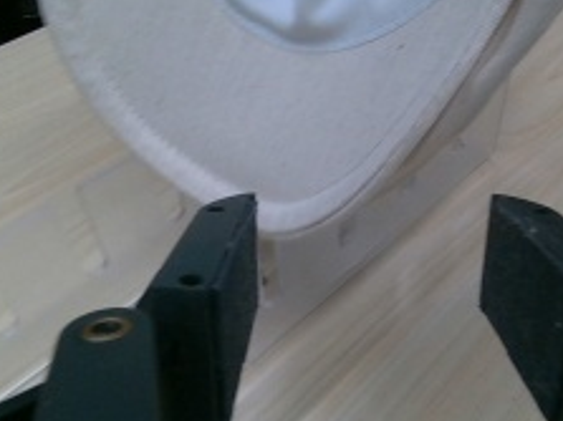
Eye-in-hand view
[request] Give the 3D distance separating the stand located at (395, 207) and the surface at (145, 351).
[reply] 19.5 cm
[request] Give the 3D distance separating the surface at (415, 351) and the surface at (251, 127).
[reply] 10.8 cm
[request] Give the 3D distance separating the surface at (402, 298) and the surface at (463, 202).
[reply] 6.6 cm
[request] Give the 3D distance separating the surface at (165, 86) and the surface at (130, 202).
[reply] 4.7 cm
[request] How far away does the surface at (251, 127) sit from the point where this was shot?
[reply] 19.8 cm
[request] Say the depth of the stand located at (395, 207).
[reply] 24.9 cm
